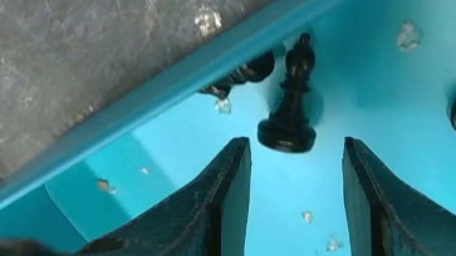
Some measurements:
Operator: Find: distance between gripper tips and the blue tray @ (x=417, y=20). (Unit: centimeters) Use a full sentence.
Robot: Measured at the fingertips, my distance to the blue tray @ (x=417, y=20) is 5.5 centimeters.
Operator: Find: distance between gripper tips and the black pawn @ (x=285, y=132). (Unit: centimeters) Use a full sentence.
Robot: Measured at the fingertips, my distance to the black pawn @ (x=285, y=132) is 0.9 centimeters.
